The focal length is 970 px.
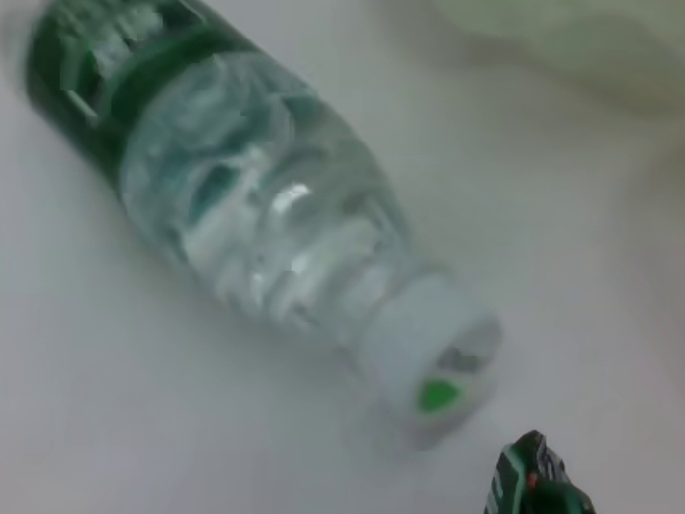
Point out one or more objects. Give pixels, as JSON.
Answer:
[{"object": "clear bottle", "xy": [245, 194]}]

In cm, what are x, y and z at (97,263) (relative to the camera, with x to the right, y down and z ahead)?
(-7.2, 0.2, 28.3)

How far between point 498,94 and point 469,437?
0.378 feet

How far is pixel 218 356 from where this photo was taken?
0.260 metres

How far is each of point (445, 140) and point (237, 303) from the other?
91mm

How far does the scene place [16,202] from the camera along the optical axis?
30.1 centimetres

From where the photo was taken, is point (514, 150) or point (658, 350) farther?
point (514, 150)

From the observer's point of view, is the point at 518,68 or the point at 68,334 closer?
the point at 68,334

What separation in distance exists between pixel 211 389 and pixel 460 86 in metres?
0.124

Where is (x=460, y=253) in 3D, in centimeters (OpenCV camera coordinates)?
(3.2, -0.1, 27.0)

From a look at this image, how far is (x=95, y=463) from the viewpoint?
0.247 meters

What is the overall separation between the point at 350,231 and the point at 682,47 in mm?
138

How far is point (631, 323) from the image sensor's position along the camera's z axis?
0.822ft

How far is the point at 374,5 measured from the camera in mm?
333

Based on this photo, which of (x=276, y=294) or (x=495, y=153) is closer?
(x=276, y=294)

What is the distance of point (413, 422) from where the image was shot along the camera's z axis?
240 mm

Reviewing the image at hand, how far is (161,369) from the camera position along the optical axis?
260 mm

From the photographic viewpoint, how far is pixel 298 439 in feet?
0.798
